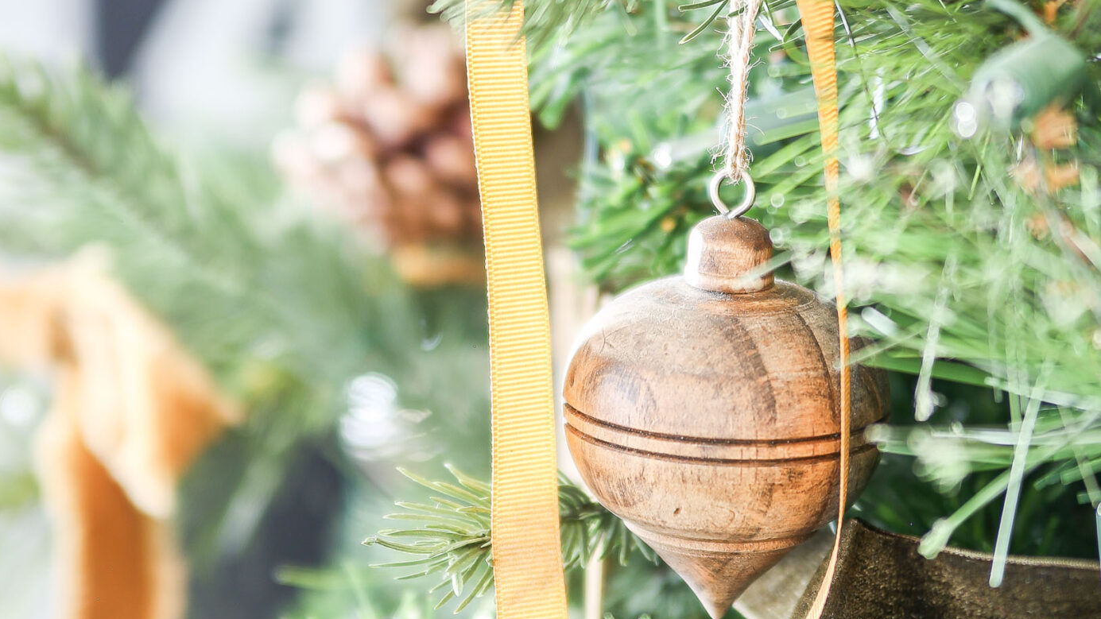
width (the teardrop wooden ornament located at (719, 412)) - 6.9 cm
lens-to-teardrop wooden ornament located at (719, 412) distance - 47.1 cm
